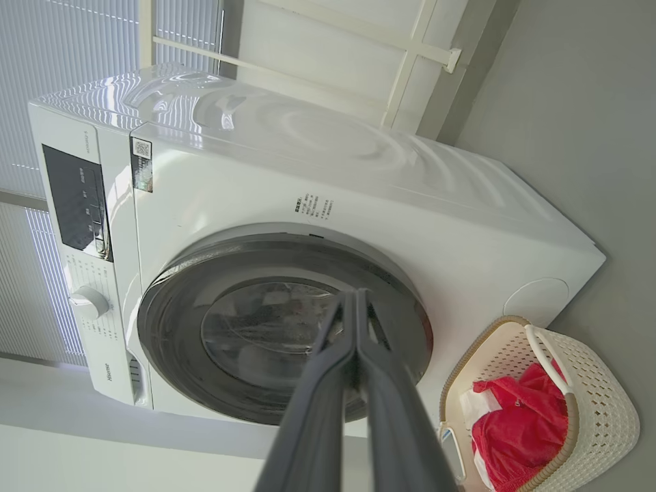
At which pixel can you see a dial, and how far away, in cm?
[86, 300], 52.2 cm

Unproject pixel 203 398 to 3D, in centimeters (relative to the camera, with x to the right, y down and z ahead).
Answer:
(-22.2, 26.8, 59.7)

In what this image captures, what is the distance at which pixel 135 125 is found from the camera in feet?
1.304

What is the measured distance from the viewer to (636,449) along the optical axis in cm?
37.8

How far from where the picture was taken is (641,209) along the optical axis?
1.439ft

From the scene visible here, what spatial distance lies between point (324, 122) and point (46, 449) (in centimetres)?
188.7

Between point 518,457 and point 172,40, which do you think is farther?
point 172,40

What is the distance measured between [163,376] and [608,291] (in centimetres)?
69.7

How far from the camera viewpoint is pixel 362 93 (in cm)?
113.6

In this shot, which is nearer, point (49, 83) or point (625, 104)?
point (625, 104)

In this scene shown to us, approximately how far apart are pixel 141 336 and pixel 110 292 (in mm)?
87

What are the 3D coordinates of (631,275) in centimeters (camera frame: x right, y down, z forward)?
(41.4, 4.1, 43.5)

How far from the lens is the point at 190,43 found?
41.86 inches

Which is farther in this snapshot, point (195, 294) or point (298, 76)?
point (298, 76)

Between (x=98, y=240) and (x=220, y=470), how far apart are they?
1.523 m

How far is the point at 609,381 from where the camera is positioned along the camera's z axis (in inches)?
15.17

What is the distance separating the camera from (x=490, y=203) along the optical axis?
1.589ft

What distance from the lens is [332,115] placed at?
2.272 feet

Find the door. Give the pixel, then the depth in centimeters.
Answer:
(182, 307), 48.3 centimeters
